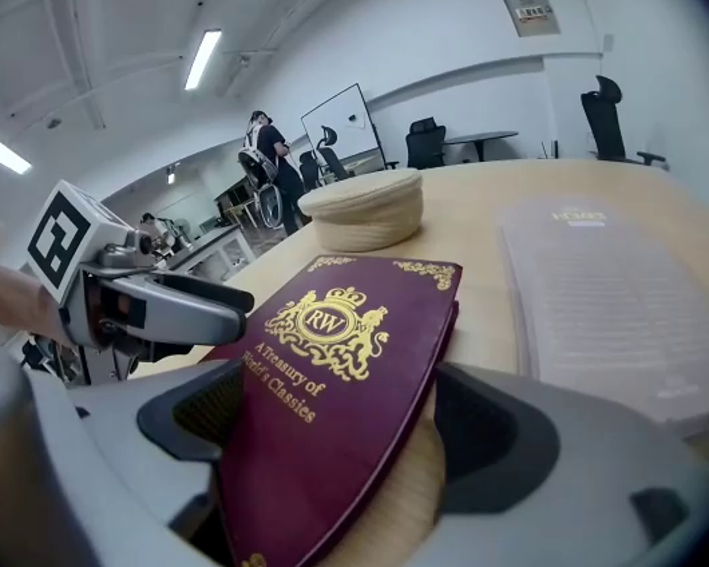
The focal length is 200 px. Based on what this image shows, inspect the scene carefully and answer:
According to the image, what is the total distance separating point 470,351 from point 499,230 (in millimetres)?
187

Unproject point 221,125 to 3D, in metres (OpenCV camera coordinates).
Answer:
(-2.642, -3.160, 2.823)

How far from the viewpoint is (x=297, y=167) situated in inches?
134.81

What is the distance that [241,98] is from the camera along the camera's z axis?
9.297 feet

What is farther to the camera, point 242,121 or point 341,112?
point 242,121

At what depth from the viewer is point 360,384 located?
95mm

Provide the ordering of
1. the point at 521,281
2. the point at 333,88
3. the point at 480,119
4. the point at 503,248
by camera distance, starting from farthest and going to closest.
the point at 333,88 > the point at 480,119 > the point at 503,248 > the point at 521,281

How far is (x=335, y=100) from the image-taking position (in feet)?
6.836

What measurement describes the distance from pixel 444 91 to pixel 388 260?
275.7 cm

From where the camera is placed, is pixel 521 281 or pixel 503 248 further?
pixel 503 248

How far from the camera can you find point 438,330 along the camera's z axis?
0.105 meters

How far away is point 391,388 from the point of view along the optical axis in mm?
89

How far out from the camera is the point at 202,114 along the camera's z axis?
8.103 feet

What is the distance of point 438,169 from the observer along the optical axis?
23.59 inches

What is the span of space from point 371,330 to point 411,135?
2.729 meters

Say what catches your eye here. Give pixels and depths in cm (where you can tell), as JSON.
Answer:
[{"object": "grey book", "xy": [621, 305]}, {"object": "maroon book", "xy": [328, 384], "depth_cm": 10.0}]

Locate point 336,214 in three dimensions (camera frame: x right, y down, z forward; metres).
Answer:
(-0.024, -0.096, 0.269)

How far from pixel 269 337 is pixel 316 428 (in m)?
0.078
